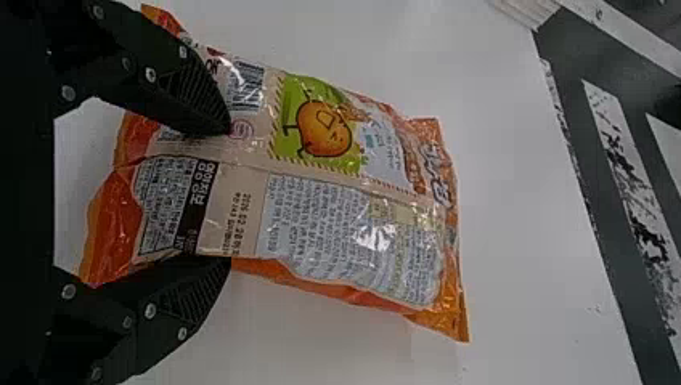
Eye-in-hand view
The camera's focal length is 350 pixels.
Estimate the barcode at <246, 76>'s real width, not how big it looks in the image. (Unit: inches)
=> 0.7 inches
